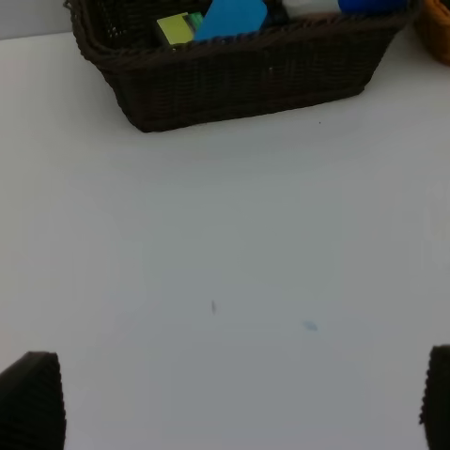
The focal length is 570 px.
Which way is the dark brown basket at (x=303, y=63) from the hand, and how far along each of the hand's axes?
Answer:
0.065 metres right, 0.014 metres up, 0.407 metres forward
